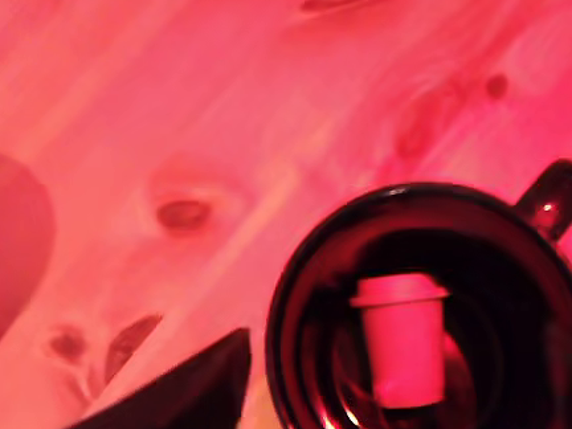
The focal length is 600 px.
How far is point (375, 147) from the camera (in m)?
0.27
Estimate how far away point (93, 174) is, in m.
0.26
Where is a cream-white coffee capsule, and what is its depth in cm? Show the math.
Position in the image: (400, 338)
Endpoints: (396, 274), (412, 407)
Size in the image = sqrt((412 - 396)^2 + (407 - 274)^2) = 134 px
Physical size ≈ 4.1 cm
Distance = focal length * physical size / size in the image = 600 * 4.1 / 134 = 18.4 cm
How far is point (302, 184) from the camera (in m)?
0.26
